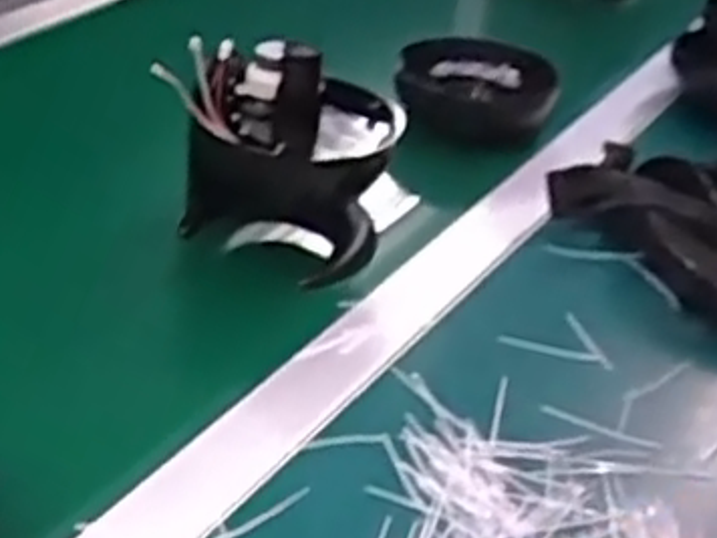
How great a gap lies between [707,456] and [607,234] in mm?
182

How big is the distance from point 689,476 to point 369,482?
0.155 meters

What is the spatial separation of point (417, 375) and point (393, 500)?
3.84 inches

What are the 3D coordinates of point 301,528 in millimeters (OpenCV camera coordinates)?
(-24, 108, 497)

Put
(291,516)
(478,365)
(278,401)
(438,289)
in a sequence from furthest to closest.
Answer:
(438,289) > (478,365) > (278,401) > (291,516)

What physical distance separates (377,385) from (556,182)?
0.737 feet

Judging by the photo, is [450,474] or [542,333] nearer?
[450,474]

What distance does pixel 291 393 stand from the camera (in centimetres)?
57.6

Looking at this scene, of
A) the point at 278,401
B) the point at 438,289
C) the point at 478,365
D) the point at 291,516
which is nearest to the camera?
the point at 291,516

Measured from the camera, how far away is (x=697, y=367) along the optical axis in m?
0.648

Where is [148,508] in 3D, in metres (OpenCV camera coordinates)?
(-0.091, 0.104, 0.511)

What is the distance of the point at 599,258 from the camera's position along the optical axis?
0.727 m

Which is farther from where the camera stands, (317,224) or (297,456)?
(317,224)

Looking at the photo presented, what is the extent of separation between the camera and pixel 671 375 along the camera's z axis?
2.110ft

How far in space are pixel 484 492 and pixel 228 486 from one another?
0.114 metres

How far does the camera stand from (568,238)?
29.26 inches

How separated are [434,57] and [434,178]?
0.397ft

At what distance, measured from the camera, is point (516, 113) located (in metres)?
0.851

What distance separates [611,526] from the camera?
0.531 meters

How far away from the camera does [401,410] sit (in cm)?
58.1

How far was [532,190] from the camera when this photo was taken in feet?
2.594

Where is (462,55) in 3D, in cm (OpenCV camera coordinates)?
(7.5, -15.7, 90.1)
